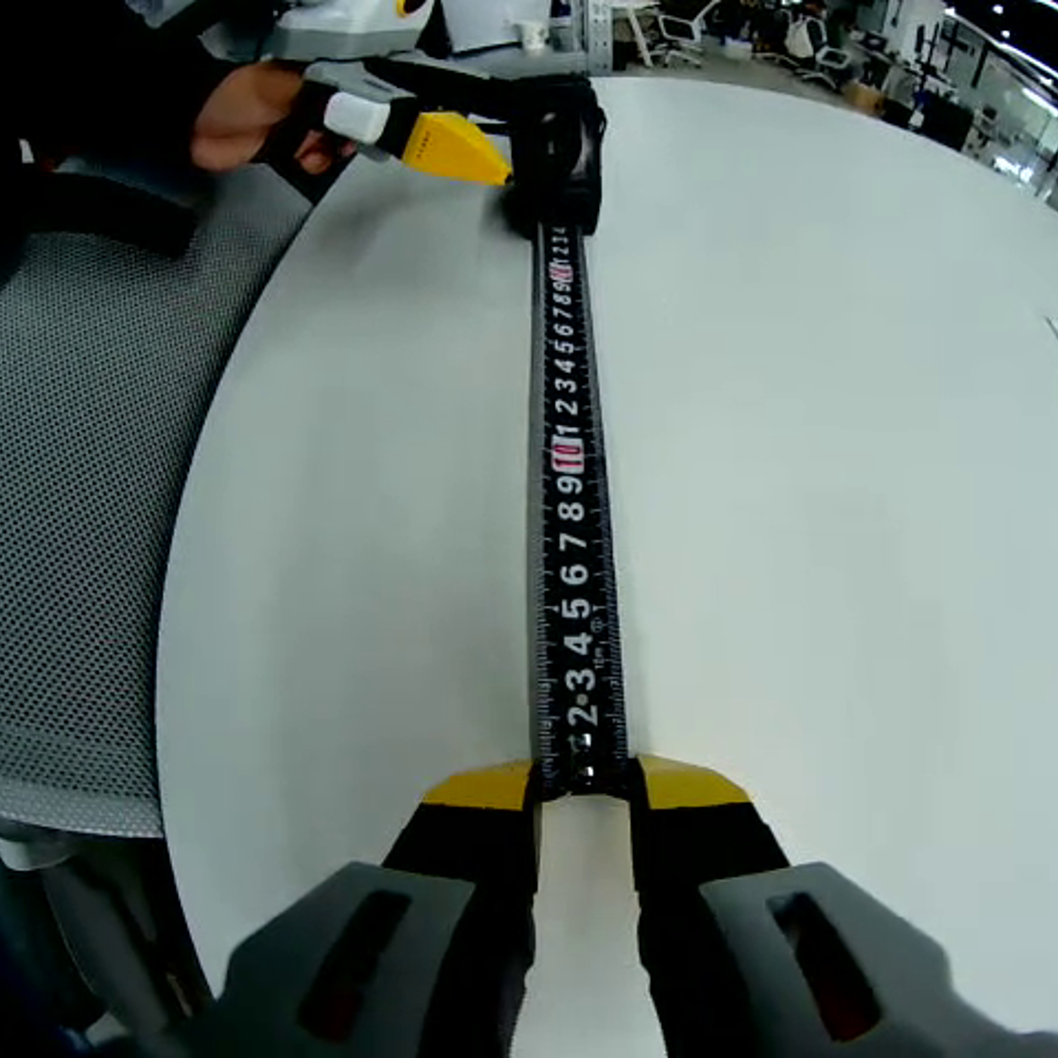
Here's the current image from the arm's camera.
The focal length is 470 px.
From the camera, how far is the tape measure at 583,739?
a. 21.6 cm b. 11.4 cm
b.

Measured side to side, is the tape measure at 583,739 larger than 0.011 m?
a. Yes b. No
a.

